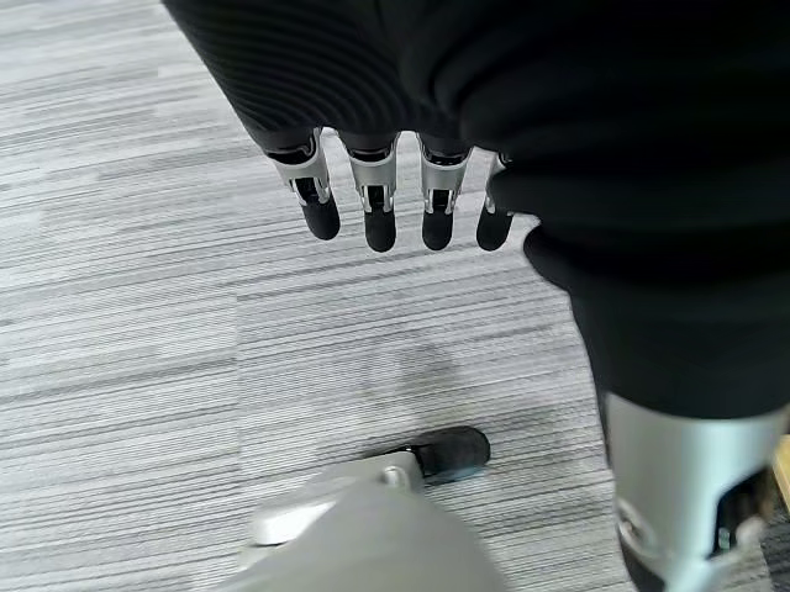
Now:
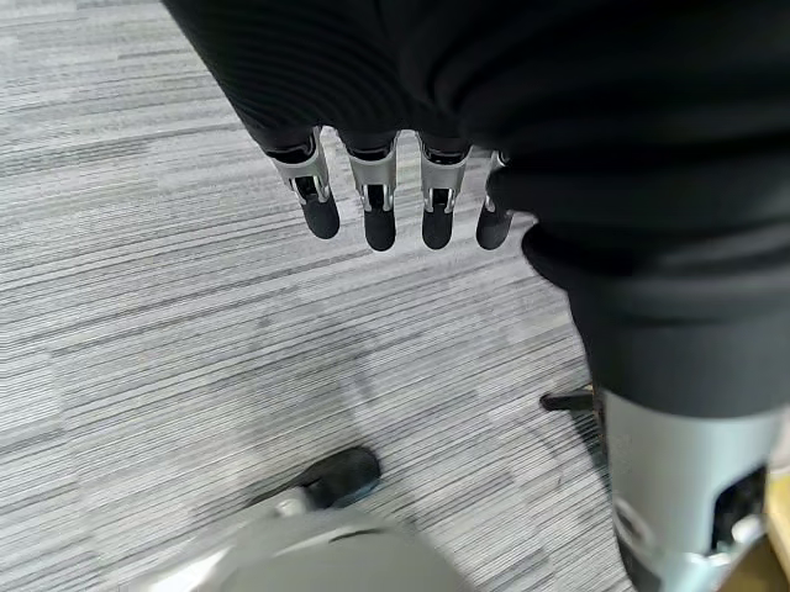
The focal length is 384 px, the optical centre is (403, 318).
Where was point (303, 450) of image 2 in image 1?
[417, 418]
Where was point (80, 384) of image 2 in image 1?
[252, 326]
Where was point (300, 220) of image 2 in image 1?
hidden
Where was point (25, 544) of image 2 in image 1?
[191, 445]
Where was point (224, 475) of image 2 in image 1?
[348, 424]
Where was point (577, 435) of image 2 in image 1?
hidden
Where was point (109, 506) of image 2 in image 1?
[256, 428]
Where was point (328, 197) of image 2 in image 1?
on the gripper
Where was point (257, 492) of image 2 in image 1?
[373, 446]
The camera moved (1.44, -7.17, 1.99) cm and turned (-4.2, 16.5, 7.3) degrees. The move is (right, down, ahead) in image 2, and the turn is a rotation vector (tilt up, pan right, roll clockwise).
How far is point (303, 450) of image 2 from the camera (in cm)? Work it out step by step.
In image 1: (417, 418)
Lens distortion: small
Corrected for the turn = (417, 418) rotated by (4.2, -16.5, -7.3) degrees = (316, 395)
Disparity in y = 395 − 450 = -55 px
Pixels from centre = 395 − 318 = 77 px
Depth = (focal length × move down − pixels from centre × move ahead) ÷ disparity = (384 × (-7.17) − 77 × 1.99) ÷ (-55) = (-2753.28 − 153.23) ÷ (-55) = -2906.51 ÷ (-55) = 52.8 cm
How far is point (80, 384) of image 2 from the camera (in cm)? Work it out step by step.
In image 1: (252, 326)
Lens distortion: small
Corrected for the turn = (252, 326) rotated by (4.2, -16.5, -7.3) degrees = (105, 327)
Disparity in y = 327 − 384 = -57 px
Pixels from centre = 327 − 318 = 9 px
Depth = (focal length × move down − pixels from centre × move ahead) ÷ disparity = (384 × (-7.17) − 9 × 1.99) ÷ (-57) = (-2753.28 − 17.91) ÷ (-57) = -2771.19 ÷ (-57) = 48.6 cm
